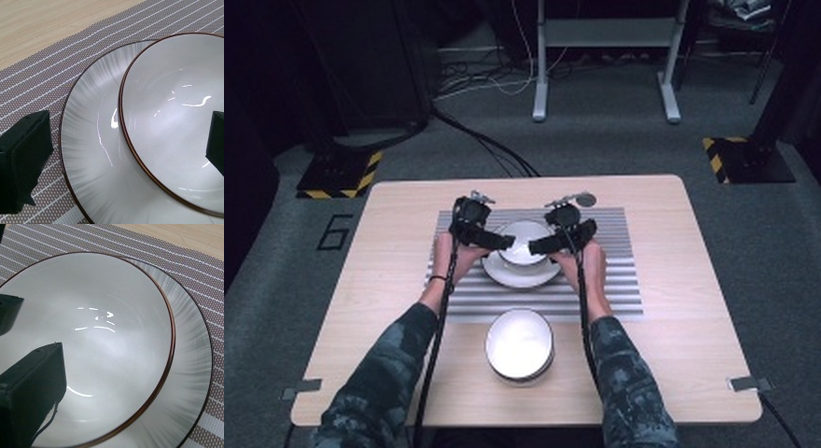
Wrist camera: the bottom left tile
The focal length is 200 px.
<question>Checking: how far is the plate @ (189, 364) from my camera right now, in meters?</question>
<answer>Approximately 0.151 m.</answer>
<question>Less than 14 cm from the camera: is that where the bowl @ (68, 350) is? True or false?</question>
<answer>false</answer>
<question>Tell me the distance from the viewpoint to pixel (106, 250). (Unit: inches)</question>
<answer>Maybe 9.4 in.</answer>
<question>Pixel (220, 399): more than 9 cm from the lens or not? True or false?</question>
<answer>true</answer>
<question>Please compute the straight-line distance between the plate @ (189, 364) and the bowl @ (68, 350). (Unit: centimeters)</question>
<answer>It comes to 10.5 cm.</answer>
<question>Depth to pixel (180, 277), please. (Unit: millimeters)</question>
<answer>204 mm from the camera.</answer>
